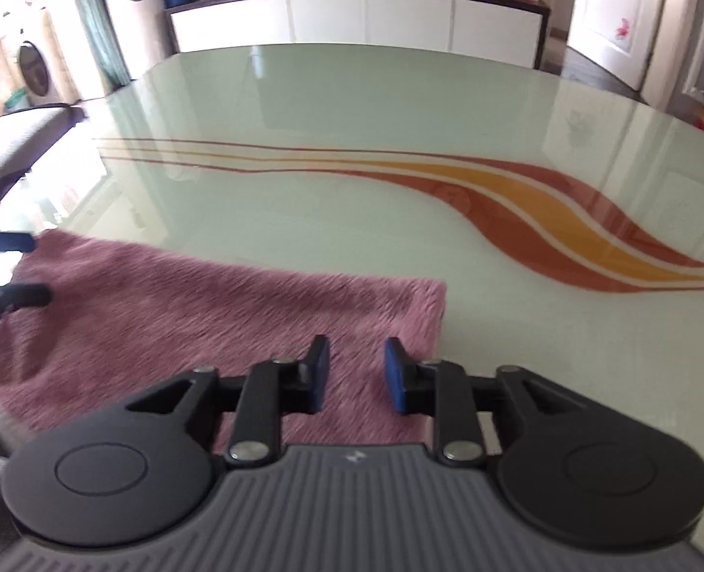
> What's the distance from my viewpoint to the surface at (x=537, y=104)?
36.2 cm
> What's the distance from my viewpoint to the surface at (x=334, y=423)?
16.0 cm
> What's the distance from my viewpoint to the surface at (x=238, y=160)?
31.9 cm
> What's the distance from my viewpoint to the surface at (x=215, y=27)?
147.5 cm
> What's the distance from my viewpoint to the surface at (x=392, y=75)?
41.3 cm
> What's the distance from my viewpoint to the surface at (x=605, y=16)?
137.8 cm
